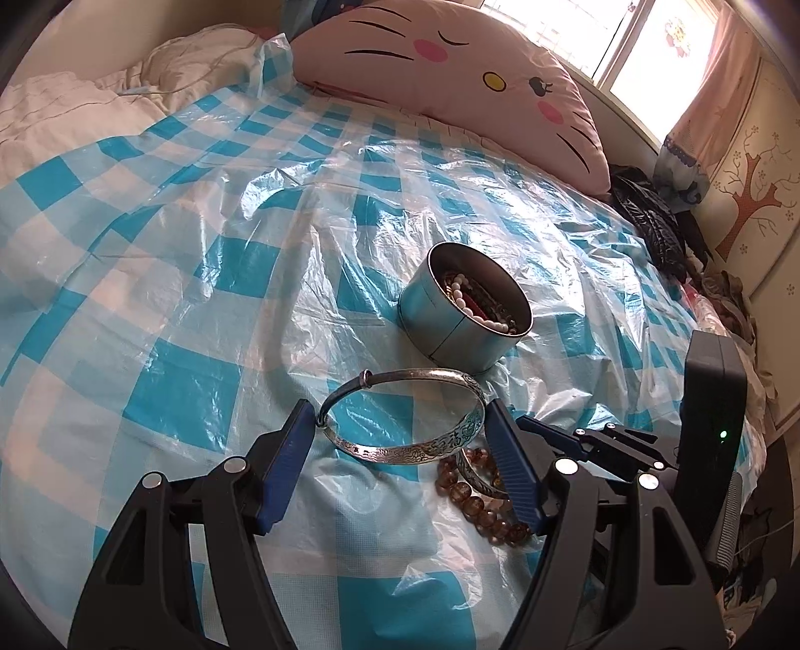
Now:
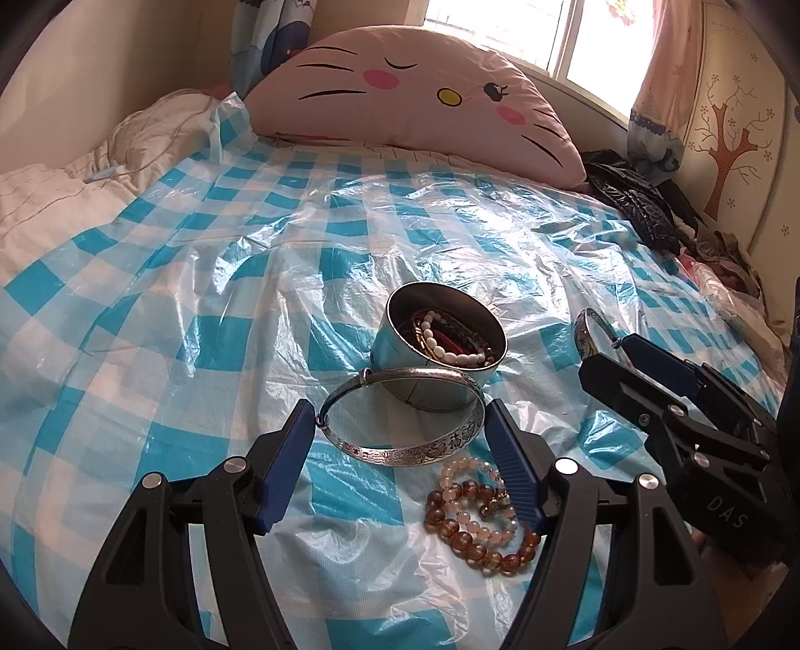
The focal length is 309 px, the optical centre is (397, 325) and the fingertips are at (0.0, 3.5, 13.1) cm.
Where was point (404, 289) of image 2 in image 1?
[441, 246]
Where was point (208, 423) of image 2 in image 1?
[221, 348]
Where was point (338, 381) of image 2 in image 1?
[364, 325]
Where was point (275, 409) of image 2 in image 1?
[299, 341]
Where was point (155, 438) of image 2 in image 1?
[159, 356]
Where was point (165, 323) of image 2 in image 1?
[186, 238]
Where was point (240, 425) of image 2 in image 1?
[257, 355]
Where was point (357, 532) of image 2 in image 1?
[377, 481]
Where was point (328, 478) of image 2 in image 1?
[350, 422]
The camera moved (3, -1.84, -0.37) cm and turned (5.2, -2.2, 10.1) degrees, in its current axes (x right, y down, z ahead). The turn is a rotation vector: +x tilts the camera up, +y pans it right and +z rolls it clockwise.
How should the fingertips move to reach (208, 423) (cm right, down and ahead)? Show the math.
In image 1: (221, 348)
Lens distortion: too large to triangulate
Depth by eye ≈ 16.4 cm
Right of the camera ≈ -12.1 cm
Down from the camera ≈ 6.3 cm
From the fingertips = (right, down, depth) - fingertips = (-12.1, 6.3, 16.4) - (0.0, 3.5, 13.1) = (-12.1, 2.8, 3.3) cm
Would closing now pinch that exact spot? no
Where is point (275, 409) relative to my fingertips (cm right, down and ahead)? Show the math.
In image 1: (299, 341)
Lens distortion: too large to triangulate
Depth by eye ≈ 17.9 cm
Right of the camera ≈ -7.7 cm
Down from the camera ≈ 5.3 cm
From the fingertips = (right, down, depth) - fingertips = (-7.7, 5.3, 17.9) - (0.0, 3.5, 13.1) = (-7.7, 1.8, 4.8) cm
Would closing now pinch that exact spot? no
